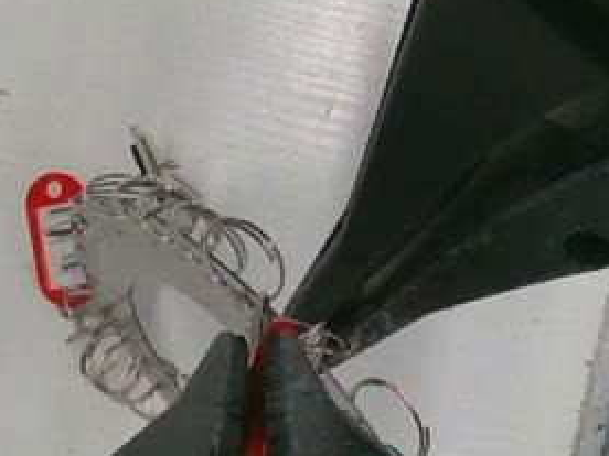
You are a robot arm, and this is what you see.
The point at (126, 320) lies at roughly 30.8 centimetres from the camera.
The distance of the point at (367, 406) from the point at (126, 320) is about 9.2 centimetres.
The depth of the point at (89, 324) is 31.0 centimetres.
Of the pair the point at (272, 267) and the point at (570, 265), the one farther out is the point at (272, 267).
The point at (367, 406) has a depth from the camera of 31.1 centimetres.
